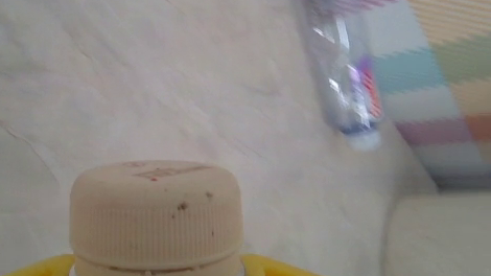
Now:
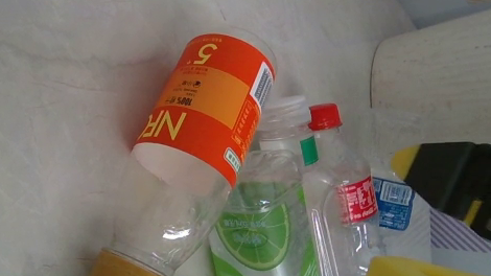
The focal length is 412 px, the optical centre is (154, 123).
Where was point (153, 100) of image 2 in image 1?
out of view
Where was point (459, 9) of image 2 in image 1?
[475, 166]
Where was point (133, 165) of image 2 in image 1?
out of view
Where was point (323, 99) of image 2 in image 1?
out of view
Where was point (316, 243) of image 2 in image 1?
out of view
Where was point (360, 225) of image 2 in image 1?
out of view
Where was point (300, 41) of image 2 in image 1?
[316, 226]
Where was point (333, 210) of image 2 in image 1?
out of view
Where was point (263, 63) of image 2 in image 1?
out of view
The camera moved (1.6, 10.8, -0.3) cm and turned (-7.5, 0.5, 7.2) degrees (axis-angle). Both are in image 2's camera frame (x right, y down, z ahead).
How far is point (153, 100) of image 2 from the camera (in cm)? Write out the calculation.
Same point in image 1: out of view, so can't triangulate
Depth by eye ≈ 25.5 cm
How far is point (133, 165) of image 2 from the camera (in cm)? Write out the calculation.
Same point in image 1: out of view, so can't triangulate
Depth by eye ≈ 23.7 cm
